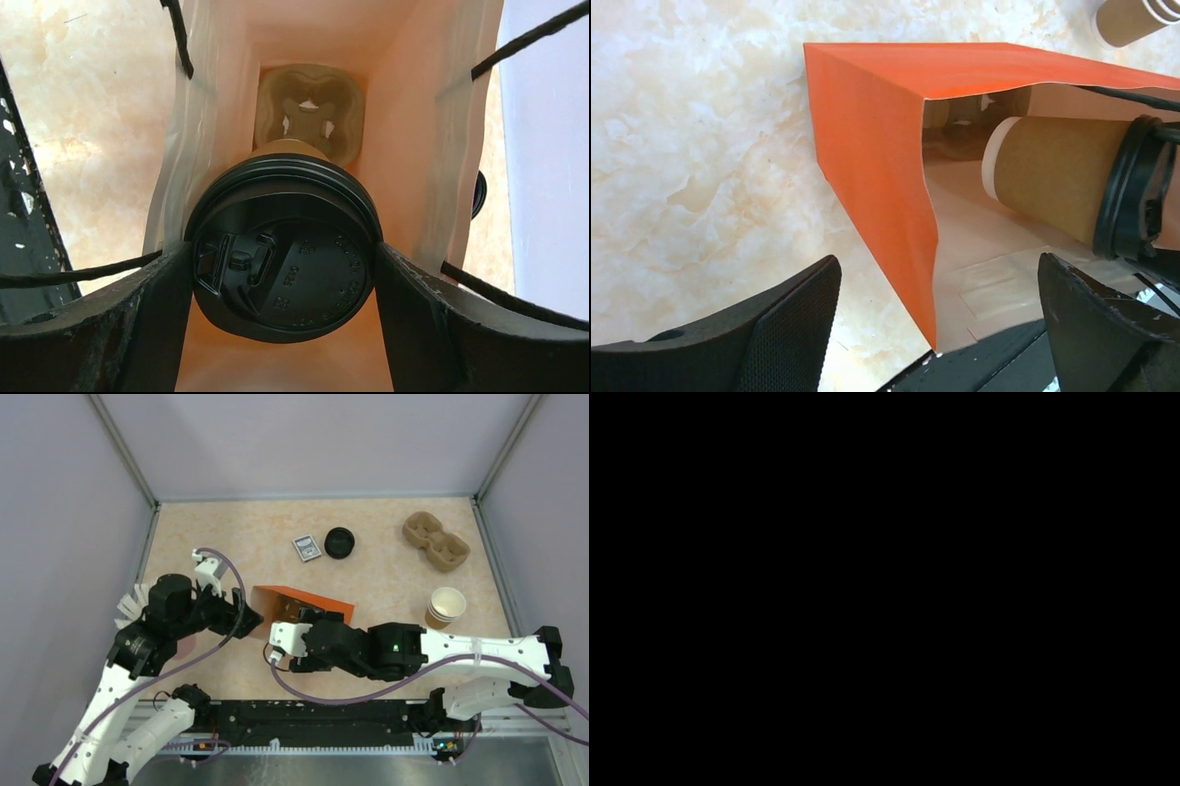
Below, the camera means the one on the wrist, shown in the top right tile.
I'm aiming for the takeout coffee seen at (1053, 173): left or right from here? Right.
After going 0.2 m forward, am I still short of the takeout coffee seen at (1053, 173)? Nope.
